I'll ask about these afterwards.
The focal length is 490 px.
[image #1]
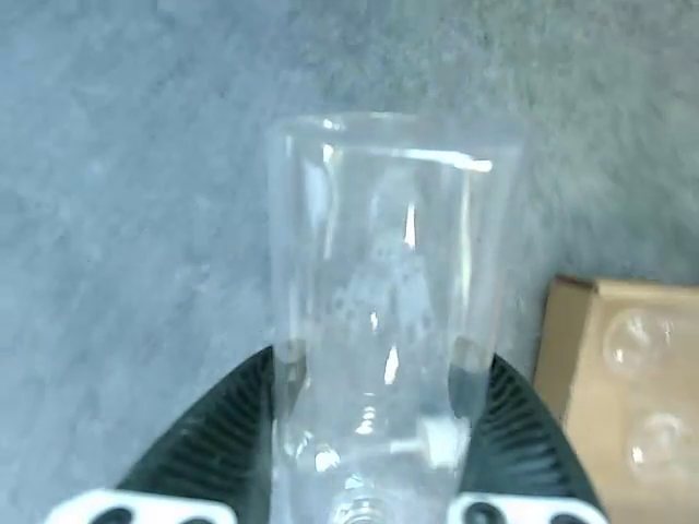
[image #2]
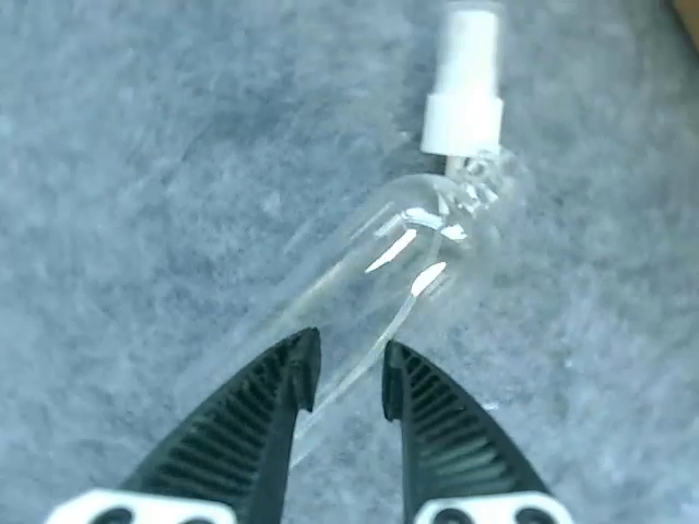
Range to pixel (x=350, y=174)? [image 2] About 0.135 meters
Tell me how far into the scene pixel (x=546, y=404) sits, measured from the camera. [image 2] About 0.135 meters
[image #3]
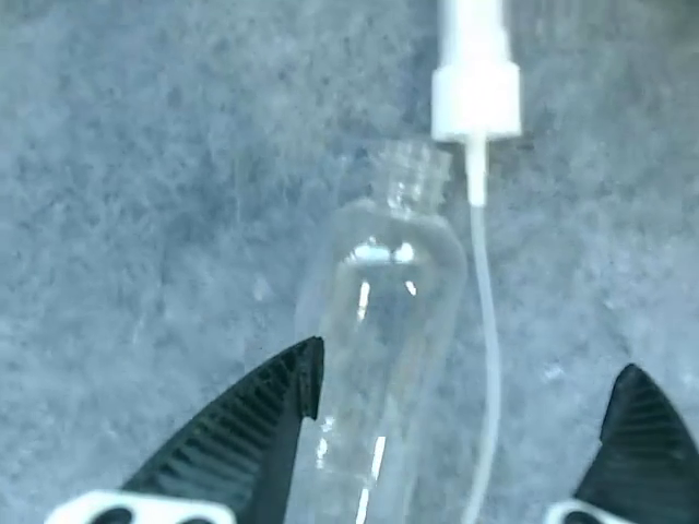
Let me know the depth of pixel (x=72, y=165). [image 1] About 0.225 meters
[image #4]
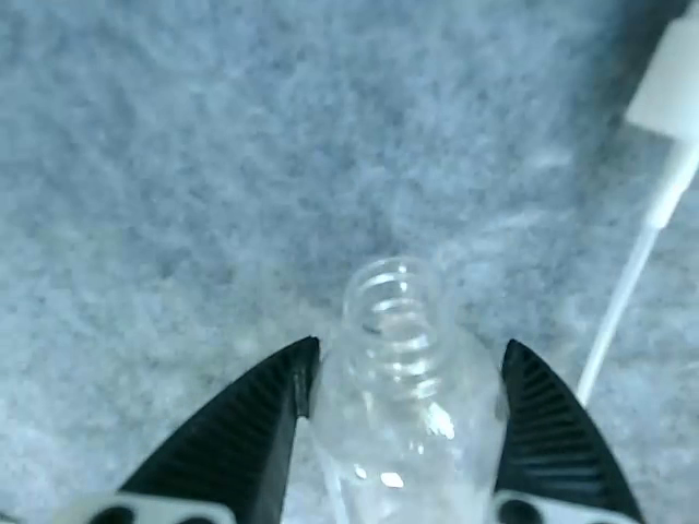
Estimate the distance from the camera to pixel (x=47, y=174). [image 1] About 0.224 meters
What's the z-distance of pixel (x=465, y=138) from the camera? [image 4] About 0.103 meters
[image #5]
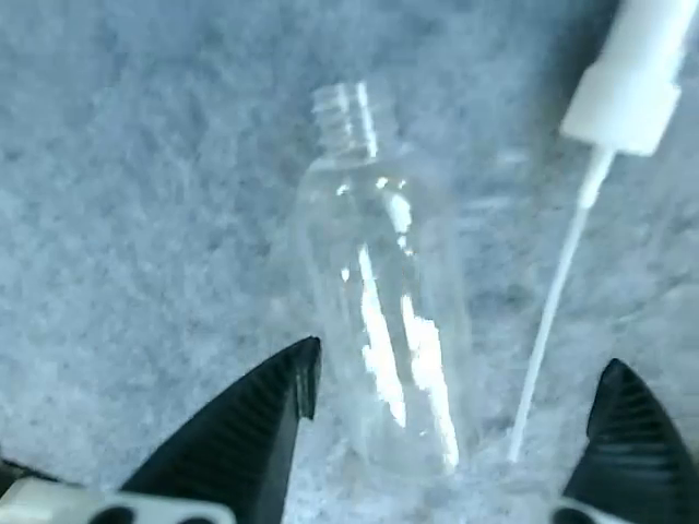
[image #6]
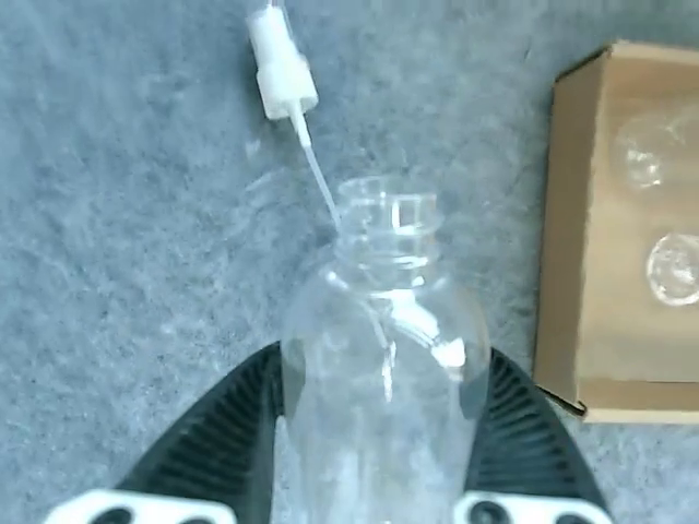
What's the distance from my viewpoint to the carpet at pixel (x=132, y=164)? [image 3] About 0.166 meters
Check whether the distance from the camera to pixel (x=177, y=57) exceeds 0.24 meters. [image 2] No
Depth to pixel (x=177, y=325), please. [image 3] About 0.176 meters
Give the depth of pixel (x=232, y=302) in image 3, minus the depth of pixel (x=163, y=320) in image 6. -0.048 meters
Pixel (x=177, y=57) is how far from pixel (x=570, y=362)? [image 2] About 0.137 meters
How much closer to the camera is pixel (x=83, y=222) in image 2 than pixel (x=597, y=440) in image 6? 0.101 meters
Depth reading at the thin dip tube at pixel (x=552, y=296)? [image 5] About 0.162 meters
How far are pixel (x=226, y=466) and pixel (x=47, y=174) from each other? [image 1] About 0.206 meters
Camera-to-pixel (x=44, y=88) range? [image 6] About 0.208 meters
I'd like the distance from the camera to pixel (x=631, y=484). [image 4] About 0.150 meters
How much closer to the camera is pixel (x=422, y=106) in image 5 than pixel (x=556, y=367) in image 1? 0.094 meters
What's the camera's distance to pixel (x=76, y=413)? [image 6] About 0.212 meters
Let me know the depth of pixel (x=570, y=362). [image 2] About 0.133 meters
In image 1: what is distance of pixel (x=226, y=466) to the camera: About 0.074 meters
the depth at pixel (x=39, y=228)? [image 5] About 0.161 meters
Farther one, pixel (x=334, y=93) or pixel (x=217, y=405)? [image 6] Pixel (x=334, y=93)
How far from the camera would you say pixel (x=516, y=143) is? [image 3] About 0.140 meters
